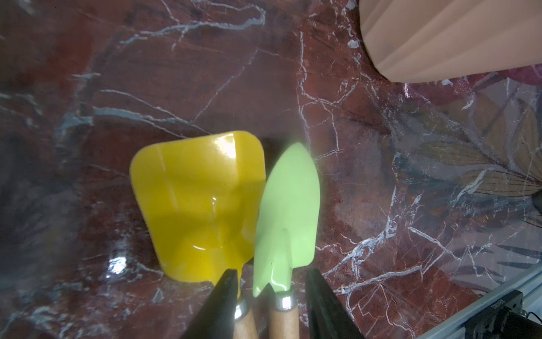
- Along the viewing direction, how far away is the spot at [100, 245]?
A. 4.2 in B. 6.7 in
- A
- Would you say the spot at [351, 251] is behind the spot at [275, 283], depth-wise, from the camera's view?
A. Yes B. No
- A
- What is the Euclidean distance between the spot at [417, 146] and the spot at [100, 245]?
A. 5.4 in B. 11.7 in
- B
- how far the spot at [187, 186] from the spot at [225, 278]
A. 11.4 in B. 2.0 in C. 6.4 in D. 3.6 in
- B
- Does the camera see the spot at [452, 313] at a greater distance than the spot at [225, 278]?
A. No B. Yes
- B
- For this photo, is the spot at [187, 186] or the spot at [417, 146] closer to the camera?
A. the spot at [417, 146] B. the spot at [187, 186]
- B
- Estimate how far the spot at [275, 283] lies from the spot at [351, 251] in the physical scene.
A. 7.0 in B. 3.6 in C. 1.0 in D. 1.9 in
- B
